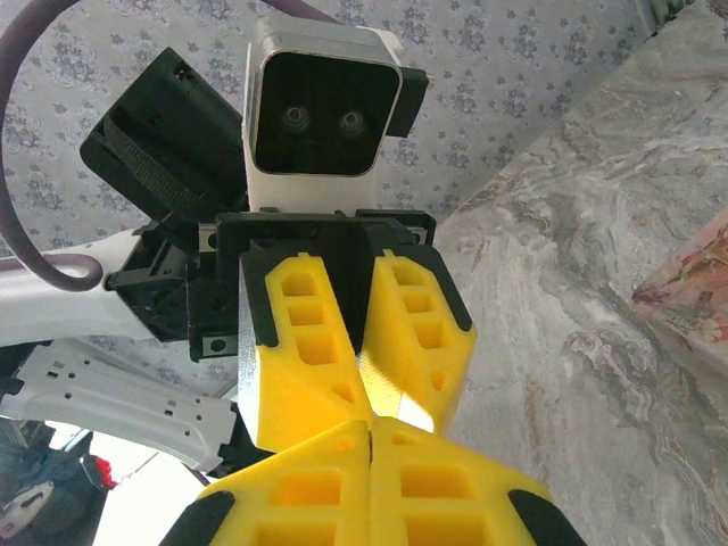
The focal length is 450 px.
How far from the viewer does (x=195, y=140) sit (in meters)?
0.214

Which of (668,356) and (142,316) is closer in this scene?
(142,316)

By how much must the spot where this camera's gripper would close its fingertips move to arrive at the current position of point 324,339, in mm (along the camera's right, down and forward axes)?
(-11, -19, 19)

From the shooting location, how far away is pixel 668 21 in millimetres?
641

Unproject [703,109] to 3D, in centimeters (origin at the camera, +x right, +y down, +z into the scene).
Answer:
(36.9, -17.8, 48.1)

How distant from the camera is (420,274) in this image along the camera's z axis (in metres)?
0.135

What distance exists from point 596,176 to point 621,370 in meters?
0.252

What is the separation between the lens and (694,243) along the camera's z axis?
313 mm

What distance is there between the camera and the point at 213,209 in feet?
0.707

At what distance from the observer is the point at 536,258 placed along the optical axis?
519 millimetres

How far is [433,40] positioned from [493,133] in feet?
0.568

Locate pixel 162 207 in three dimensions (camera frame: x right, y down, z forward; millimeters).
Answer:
(-101, -32, 218)

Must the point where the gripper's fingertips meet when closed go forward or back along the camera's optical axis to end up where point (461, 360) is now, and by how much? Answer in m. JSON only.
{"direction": "forward", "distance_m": 0.021}

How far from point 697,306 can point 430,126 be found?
1.538 ft

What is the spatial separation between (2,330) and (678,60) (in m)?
0.750

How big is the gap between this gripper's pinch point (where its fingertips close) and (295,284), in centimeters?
5.1

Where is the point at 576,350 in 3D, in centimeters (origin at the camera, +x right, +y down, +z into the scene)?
(20.0, 7.5, 42.1)

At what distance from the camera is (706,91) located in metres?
0.492

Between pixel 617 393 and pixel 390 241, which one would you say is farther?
pixel 617 393

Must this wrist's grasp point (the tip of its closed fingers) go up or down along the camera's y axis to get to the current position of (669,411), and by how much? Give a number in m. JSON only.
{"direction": "down", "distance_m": 0.072}

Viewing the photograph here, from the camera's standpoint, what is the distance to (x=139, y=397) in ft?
1.360

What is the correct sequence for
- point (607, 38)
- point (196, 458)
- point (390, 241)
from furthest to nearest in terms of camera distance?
1. point (607, 38)
2. point (196, 458)
3. point (390, 241)

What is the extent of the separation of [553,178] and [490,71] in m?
0.198

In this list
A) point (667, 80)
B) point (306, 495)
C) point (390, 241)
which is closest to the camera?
point (306, 495)

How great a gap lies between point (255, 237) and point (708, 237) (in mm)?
323

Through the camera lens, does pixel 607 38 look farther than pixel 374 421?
Yes

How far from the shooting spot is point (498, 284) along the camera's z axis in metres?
0.534
